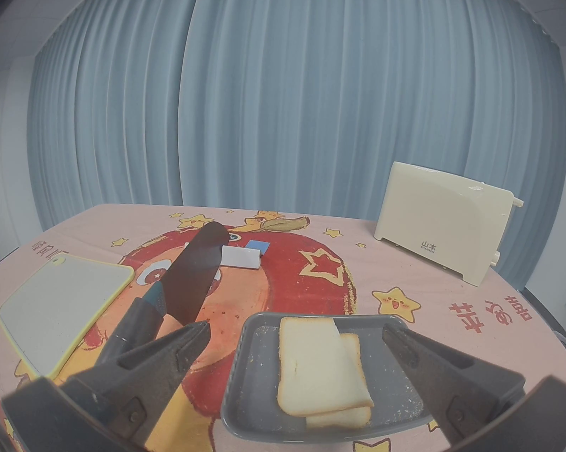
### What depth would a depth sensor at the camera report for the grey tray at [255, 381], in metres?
0.108

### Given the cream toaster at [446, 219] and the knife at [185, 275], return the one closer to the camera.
knife

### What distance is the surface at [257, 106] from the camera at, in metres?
0.781

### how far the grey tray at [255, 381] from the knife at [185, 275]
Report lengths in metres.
0.109

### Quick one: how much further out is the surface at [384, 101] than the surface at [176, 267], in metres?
0.530

